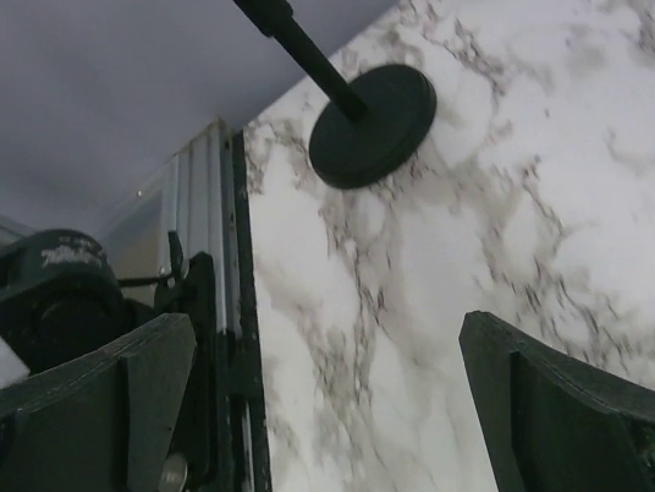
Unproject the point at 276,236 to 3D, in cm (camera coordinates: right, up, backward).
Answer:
(-4.1, 0.7, -39.2)

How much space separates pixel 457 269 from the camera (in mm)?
271

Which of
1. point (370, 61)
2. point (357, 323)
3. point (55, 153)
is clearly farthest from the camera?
point (55, 153)

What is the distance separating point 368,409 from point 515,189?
150mm

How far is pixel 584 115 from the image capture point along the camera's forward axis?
10.46 inches

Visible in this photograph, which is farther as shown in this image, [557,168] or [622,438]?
[557,168]

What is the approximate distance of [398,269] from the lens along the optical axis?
0.30m

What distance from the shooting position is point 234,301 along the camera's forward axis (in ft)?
1.29

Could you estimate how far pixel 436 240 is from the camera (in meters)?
0.29

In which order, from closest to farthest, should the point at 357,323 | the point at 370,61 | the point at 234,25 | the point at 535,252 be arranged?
the point at 535,252, the point at 357,323, the point at 370,61, the point at 234,25

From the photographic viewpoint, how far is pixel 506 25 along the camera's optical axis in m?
0.34

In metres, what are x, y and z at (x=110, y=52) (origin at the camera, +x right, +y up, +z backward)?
(-0.214, 0.191, -0.485)

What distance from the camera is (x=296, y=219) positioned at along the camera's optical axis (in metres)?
0.39

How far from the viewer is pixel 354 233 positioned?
13.29 inches

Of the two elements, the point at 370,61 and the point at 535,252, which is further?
the point at 370,61

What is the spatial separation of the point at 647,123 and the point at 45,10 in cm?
49.2

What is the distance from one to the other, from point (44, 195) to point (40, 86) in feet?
0.49

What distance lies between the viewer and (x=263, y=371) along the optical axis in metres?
0.33

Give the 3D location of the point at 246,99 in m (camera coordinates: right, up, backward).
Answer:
(-0.091, 0.164, -0.549)

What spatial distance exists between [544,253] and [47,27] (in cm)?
47.8

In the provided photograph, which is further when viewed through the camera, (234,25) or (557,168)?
(234,25)

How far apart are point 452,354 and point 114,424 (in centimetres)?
18.6

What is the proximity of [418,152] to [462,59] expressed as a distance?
0.08 metres
